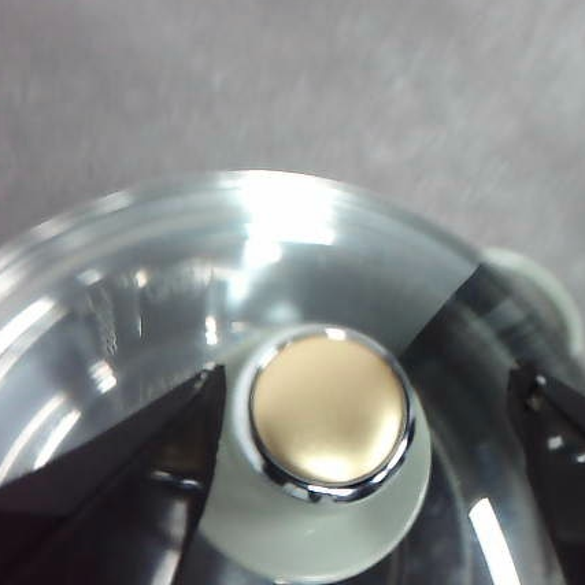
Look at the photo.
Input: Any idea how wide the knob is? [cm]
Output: 4.0 centimeters
